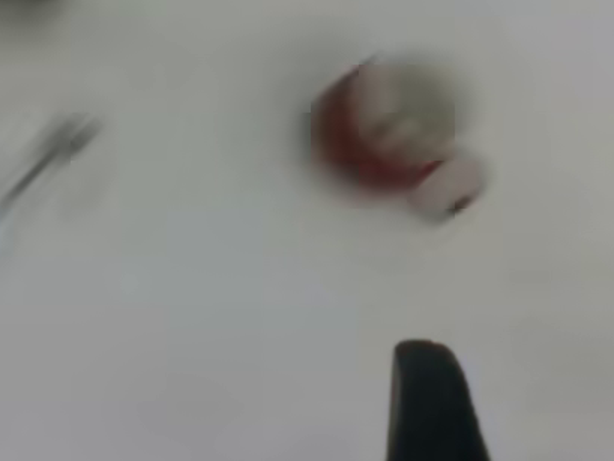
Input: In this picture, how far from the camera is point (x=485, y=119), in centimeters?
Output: Looks like 73.7 cm.
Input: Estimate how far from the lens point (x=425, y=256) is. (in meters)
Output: About 0.668 m from the camera.
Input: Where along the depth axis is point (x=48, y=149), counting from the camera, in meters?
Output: Looks like 0.574 m.
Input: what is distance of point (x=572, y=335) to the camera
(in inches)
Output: Depth: 27.6 in.
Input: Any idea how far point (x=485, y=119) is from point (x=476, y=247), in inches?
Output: approx 4.4 in
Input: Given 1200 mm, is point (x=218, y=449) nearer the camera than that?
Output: yes
